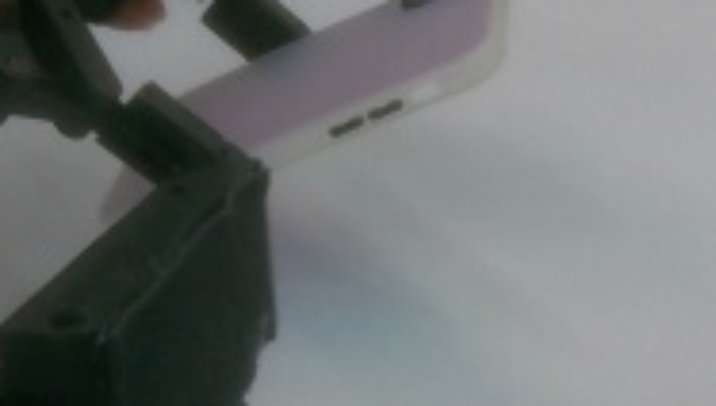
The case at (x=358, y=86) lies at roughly 24.6 cm from the camera.
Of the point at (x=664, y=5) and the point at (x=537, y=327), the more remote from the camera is the point at (x=664, y=5).
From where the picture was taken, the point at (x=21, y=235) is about 37.1 cm away.
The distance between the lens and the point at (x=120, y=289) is 7.3 cm.
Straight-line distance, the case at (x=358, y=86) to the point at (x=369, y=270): 9.5 cm.
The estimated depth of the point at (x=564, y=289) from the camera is 29.6 cm.
